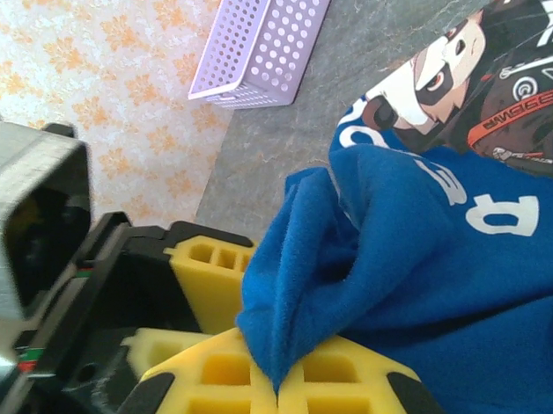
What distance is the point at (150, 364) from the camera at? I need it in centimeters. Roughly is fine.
~11 centimeters

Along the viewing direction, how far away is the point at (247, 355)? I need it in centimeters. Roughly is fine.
~7 centimeters

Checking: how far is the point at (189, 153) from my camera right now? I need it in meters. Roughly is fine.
~0.68 meters

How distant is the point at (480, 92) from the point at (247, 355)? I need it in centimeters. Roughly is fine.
~18 centimeters

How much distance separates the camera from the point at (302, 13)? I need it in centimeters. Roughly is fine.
~43 centimeters

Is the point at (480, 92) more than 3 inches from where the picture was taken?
yes

